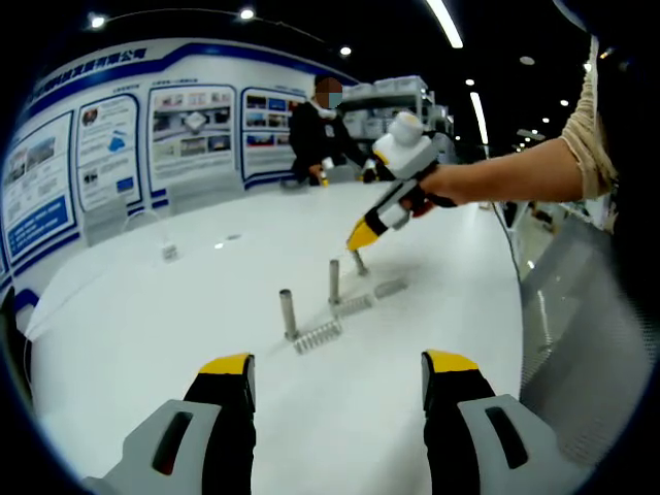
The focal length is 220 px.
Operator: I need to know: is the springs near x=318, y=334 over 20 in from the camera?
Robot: No
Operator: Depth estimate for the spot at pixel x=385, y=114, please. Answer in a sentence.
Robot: The camera sees the spot at pixel x=385, y=114 at a depth of 126.7 in.
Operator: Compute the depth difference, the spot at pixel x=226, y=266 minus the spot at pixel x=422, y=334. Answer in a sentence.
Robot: How much farther the spot at pixel x=226, y=266 is than the spot at pixel x=422, y=334 from the camera: 5.9 in.
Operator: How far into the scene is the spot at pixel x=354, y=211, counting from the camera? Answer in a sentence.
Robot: Seen from the camera, the spot at pixel x=354, y=211 lies at a depth of 28.1 in.
